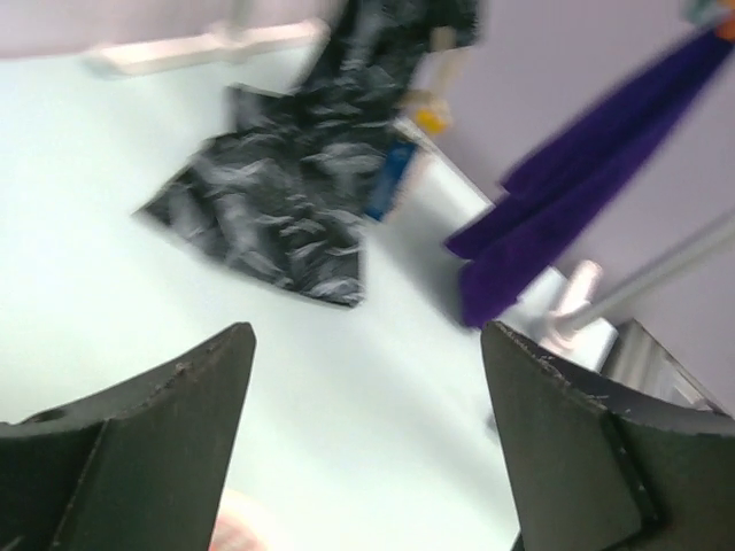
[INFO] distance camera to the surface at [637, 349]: 26.6 in.
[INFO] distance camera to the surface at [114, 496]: 2.7 in.
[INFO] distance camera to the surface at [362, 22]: 16.6 in.
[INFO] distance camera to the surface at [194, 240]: 17.4 in.
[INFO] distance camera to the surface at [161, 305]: 15.5 in.
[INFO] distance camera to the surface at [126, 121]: 19.2 in.
